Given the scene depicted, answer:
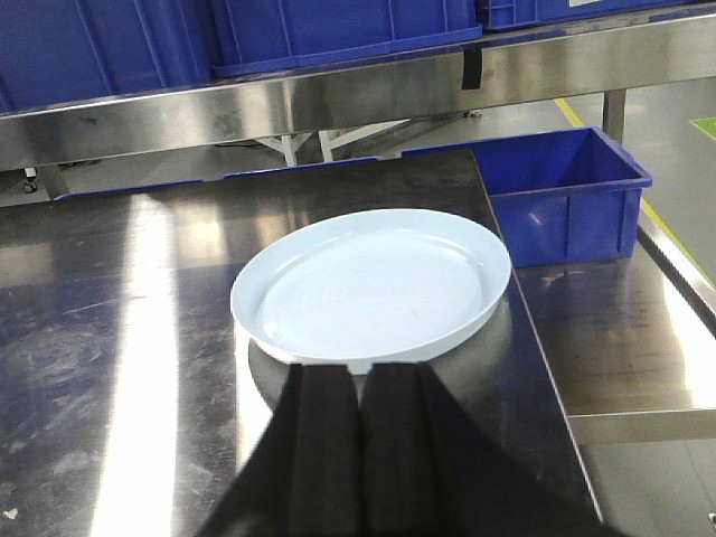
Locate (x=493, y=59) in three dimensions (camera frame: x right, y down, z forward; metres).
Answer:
(0.134, -0.185, 0.545)

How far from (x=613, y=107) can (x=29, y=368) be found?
52.58 inches

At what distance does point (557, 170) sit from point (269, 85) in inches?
37.52

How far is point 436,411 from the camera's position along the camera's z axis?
0.308 feet

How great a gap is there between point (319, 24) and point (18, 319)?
1.513ft

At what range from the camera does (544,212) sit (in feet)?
3.62

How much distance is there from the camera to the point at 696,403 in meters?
0.77

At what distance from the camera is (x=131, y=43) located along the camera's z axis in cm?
61.4

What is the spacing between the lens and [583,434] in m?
0.78

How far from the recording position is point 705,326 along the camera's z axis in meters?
0.92

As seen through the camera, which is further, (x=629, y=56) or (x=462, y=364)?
(x=629, y=56)

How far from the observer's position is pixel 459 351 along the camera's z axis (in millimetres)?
311

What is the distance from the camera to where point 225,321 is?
38.0 cm

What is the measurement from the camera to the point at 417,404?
96mm

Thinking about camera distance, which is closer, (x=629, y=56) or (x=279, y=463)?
(x=279, y=463)

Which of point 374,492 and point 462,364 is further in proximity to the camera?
point 462,364

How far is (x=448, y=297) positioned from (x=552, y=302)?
30.52 inches

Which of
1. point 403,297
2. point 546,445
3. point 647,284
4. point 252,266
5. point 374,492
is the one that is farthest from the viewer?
point 647,284

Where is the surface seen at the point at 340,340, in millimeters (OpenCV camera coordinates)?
(-10, 55, 334)

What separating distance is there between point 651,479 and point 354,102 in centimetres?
97.0

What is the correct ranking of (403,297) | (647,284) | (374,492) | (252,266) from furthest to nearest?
(647,284) → (252,266) → (403,297) → (374,492)

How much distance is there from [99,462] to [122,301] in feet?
0.54

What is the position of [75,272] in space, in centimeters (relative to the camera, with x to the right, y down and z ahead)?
(-24.4, 2.1, 48.6)
